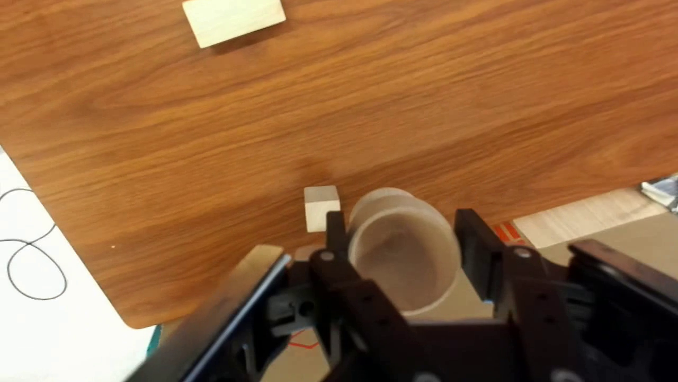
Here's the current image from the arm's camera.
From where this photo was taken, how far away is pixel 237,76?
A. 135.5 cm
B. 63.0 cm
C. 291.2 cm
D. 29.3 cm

D

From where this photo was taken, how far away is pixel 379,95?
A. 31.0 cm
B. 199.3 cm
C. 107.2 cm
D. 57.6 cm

A

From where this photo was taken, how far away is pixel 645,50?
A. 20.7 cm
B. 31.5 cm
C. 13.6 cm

B

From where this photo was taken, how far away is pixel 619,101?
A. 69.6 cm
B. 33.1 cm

B

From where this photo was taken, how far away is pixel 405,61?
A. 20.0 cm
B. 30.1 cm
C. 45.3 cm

B

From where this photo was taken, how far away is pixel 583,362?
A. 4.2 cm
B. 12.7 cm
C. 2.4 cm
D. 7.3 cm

D

